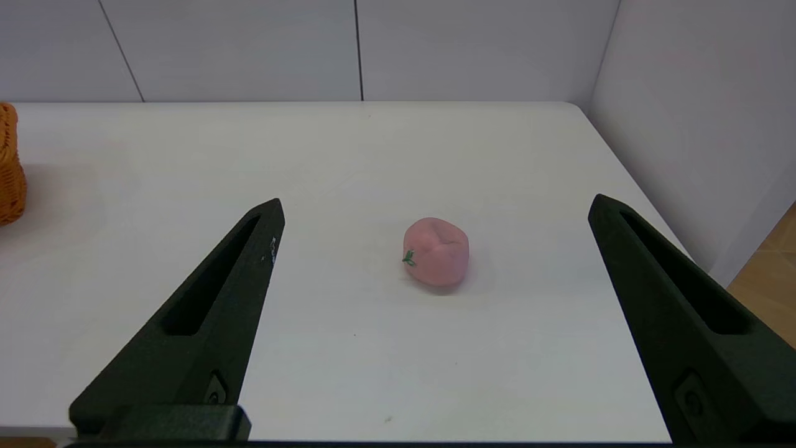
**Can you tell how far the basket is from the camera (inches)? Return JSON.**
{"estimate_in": 15.8}

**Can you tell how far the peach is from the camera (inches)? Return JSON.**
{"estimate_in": 12.1}

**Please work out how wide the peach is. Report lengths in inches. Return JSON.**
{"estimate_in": 2.1}

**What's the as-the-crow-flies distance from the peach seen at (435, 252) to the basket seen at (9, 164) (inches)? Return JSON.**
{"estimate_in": 17.1}

